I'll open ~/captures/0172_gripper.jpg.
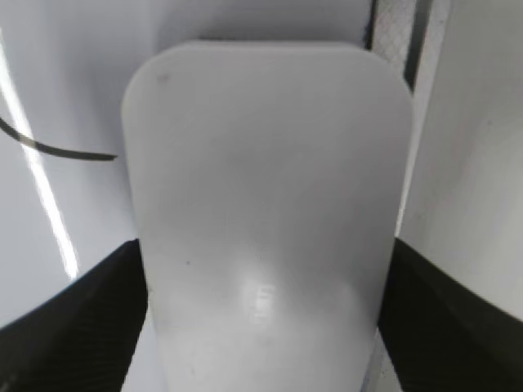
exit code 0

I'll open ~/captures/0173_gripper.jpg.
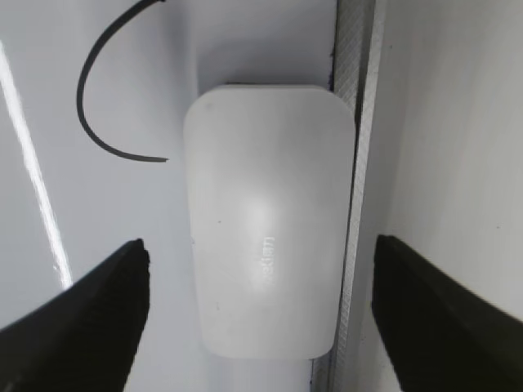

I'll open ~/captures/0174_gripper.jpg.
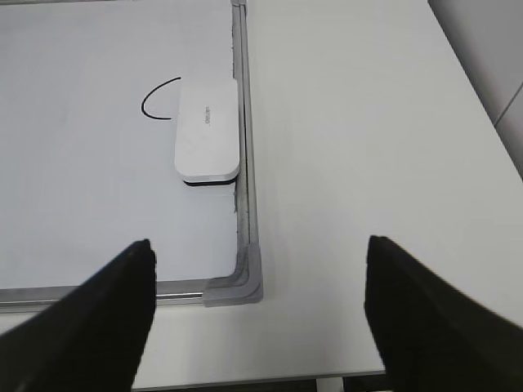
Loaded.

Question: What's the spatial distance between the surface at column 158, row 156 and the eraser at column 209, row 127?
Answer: 62 mm

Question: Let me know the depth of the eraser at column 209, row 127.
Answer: 396 mm

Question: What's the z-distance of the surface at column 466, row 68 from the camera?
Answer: 516 mm

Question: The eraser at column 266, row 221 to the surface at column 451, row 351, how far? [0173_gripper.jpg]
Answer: 86 mm

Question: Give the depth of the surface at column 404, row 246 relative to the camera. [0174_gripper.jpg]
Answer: 360 mm

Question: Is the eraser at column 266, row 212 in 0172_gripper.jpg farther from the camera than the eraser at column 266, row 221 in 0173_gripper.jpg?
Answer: No

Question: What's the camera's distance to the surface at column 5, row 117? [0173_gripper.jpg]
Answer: 175 mm

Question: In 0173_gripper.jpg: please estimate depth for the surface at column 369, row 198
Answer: 196 mm

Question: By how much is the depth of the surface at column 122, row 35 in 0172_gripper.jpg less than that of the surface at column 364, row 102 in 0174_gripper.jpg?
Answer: 358 mm

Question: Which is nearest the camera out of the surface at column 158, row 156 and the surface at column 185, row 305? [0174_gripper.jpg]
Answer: The surface at column 185, row 305

